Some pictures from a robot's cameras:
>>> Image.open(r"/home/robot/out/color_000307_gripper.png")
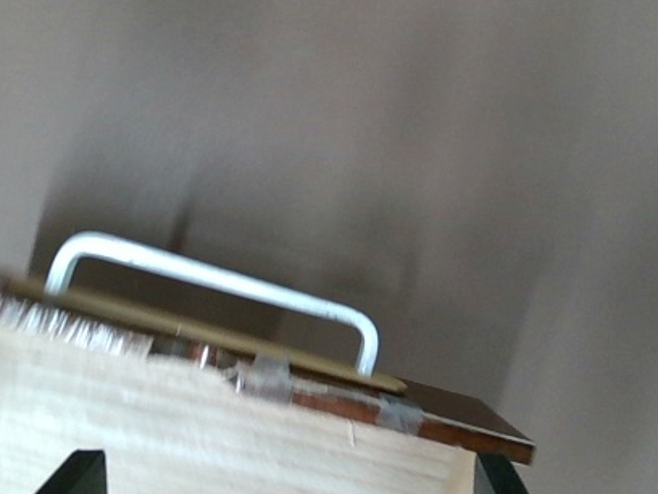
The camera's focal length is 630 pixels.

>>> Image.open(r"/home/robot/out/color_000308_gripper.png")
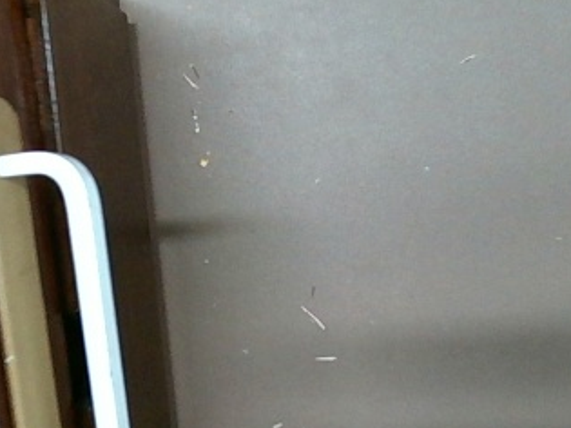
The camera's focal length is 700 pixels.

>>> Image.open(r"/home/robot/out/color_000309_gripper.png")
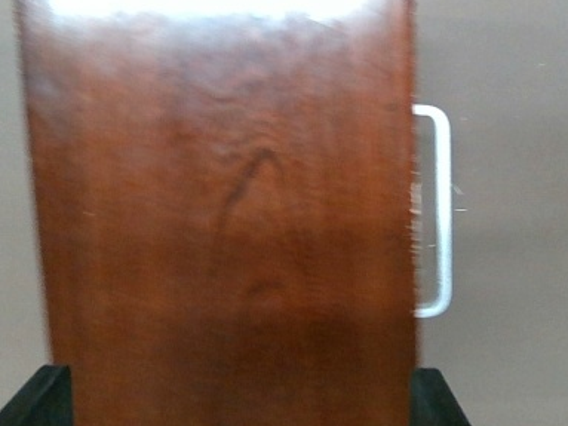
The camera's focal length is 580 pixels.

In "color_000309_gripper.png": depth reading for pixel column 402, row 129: 37.4 cm
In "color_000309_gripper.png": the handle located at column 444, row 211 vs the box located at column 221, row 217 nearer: the box
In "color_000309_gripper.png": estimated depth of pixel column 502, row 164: 58.9 cm
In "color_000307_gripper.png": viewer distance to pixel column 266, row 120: 44.6 cm
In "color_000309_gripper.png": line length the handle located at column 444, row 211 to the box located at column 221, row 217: 29.7 cm
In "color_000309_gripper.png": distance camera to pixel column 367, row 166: 37.9 cm
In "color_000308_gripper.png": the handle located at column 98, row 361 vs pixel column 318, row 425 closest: the handle located at column 98, row 361
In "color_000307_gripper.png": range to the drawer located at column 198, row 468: 35.6 cm
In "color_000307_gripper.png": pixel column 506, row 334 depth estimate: 47.5 cm
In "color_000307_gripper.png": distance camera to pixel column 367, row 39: 44.5 cm
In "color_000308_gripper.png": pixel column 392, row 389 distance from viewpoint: 37.3 cm
